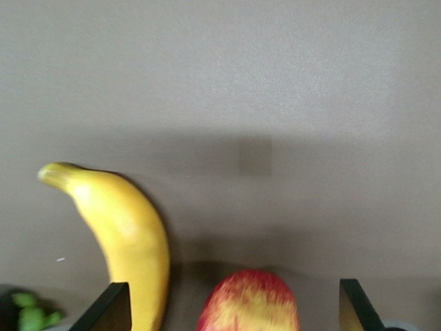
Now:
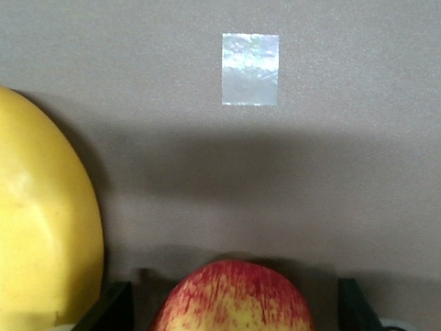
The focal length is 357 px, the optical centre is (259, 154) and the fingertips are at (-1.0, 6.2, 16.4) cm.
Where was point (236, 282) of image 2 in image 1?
[252, 282]
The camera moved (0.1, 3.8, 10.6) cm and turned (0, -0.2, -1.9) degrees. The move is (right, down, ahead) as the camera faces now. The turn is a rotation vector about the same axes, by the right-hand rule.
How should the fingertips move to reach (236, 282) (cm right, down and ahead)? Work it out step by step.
Match in image 1: (252, 282)
Lens distortion: small, but the shift is too small to rely on once the turn is undone
Estimated depth ≈ 13.0 cm
Right of the camera = (x - centre x) * depth / focal length = (236 - 259) * 13.0 / 357 = -0.8 cm
Down from the camera = (y - centre y) * depth / focal length = (282 - 154) * 13.0 / 357 = 4.7 cm
From the fingertips = (right, down, depth) - fingertips = (-0.8, 4.7, 13.0) - (-1.0, 6.2, 16.4) = (0.2, -1.5, -3.4) cm
Between the fingers? maybe
